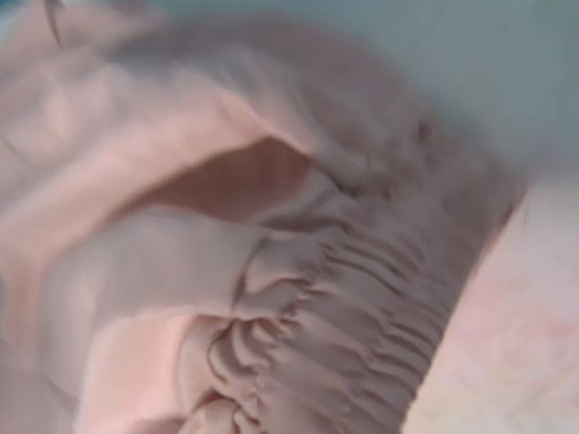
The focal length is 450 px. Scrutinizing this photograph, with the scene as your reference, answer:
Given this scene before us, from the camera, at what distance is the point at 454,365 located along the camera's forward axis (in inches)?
8.10

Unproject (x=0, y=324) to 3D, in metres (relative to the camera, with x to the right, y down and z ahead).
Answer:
(-0.212, 0.076, 0.344)

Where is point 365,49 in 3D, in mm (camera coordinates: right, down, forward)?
(44, -87, 255)

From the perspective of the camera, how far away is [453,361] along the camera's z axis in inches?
8.13

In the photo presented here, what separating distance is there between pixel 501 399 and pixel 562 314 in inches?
1.79

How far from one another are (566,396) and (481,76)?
0.146 m

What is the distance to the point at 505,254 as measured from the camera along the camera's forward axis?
203mm

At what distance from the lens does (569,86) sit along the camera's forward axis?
202 mm

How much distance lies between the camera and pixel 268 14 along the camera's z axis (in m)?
0.293

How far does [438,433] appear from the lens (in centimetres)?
20.4

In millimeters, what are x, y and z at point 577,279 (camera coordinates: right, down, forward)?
(128, 26, 187)

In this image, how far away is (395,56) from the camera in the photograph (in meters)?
0.247

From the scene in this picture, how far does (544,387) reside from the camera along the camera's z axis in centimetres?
18.6

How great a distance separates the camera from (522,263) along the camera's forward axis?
0.651ft
